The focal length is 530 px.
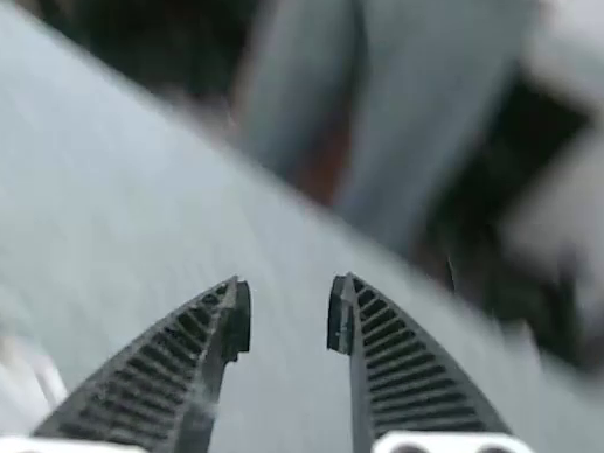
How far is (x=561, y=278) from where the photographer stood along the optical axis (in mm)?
1414

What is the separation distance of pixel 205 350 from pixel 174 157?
419 millimetres

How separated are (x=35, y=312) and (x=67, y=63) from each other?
0.950ft

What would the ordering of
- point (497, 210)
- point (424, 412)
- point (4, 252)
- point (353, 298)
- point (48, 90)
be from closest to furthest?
point (424, 412)
point (353, 298)
point (4, 252)
point (48, 90)
point (497, 210)

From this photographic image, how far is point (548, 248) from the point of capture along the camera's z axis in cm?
149.7

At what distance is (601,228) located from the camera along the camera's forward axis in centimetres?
133.6

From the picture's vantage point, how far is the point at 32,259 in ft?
1.269

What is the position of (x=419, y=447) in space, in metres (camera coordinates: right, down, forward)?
(0.016, 0.030, 0.076)

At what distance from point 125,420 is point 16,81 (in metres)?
0.506

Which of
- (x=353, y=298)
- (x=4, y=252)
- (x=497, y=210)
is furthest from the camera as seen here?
(x=497, y=210)

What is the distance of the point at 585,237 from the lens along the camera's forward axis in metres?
1.376

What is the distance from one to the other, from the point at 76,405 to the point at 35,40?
562 millimetres

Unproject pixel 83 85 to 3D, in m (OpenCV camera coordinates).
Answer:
(-0.218, -0.141, 0.522)

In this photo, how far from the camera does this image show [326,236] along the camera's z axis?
1.641 ft

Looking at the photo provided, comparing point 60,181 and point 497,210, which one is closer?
point 60,181

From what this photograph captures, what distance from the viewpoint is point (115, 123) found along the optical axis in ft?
1.650

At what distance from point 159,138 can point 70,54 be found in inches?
5.73

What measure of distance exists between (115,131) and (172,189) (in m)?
0.086

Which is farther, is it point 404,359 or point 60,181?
point 60,181

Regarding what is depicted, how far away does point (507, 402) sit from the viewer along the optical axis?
1.463 ft

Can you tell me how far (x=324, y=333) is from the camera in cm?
43.0

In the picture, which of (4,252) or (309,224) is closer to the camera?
(4,252)

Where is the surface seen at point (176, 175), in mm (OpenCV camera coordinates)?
(-116, -47, 487)
